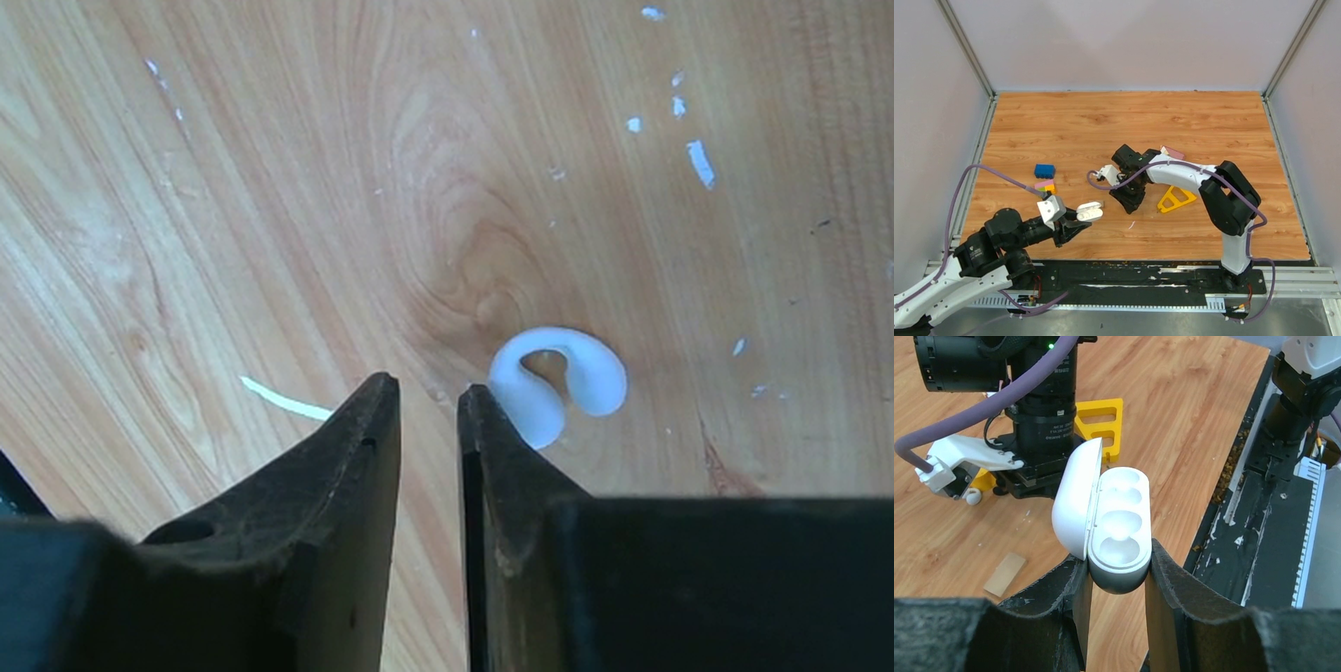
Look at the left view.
<question>The small white curved earbud at (x=598, y=382): less than 0.1 m from camera?</question>
<answer>No.</answer>
<question>how far away is the surface at (x=810, y=271) from the camera in this shot
Reply in plain English.</question>
<answer>I'd say 0.130 m.</answer>
<question>the depth at the surface at (x=353, y=561)? Reply in plain English.</question>
<answer>0.095 m.</answer>
<question>Estimate the camera's range to the surface at (x=641, y=66). Reply in plain English.</question>
<answer>Roughly 0.118 m.</answer>
<question>How far is the surface at (x=641, y=66) from the small white curved earbud at (x=598, y=382)? Reply in plain English.</question>
<answer>Roughly 0.064 m.</answer>
<question>Is it the case that the surface at (x=614, y=442) is closer to the camera than the surface at (x=728, y=191)?</question>
<answer>No.</answer>
